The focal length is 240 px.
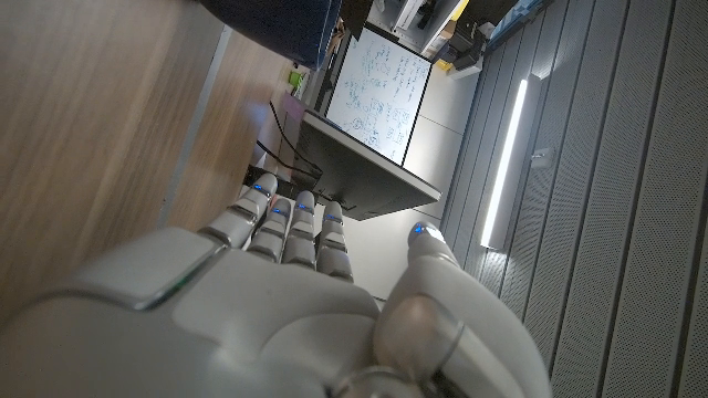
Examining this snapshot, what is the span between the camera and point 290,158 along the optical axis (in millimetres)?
718

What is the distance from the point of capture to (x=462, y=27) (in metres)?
2.192

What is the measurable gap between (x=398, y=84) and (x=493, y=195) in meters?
1.185

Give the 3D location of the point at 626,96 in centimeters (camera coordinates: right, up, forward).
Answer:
(150.5, 54.3, 133.0)

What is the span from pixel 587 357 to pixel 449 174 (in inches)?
68.44

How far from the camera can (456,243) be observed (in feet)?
7.261

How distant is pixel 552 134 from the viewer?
5.506 feet

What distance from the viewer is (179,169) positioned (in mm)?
247

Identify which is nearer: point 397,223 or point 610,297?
point 610,297

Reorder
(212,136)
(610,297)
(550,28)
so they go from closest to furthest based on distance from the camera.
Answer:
1. (212,136)
2. (610,297)
3. (550,28)

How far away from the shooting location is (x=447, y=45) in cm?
225.5

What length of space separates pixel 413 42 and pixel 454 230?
1665 mm

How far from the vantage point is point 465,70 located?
94.53 inches

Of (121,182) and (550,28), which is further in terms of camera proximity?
(550,28)

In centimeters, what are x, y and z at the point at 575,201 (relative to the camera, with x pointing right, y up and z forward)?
(129.5, 1.7, 140.1)

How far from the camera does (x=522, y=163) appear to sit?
1813mm

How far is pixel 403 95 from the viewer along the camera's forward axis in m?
2.200

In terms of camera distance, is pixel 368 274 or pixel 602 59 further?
pixel 368 274

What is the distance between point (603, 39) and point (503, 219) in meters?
1.192

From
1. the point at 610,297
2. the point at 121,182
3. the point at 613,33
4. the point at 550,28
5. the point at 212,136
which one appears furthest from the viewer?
the point at 550,28

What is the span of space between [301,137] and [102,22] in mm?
475

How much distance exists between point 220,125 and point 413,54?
7.791 feet

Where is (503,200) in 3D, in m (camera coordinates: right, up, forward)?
(1.112, 0.029, 1.763)
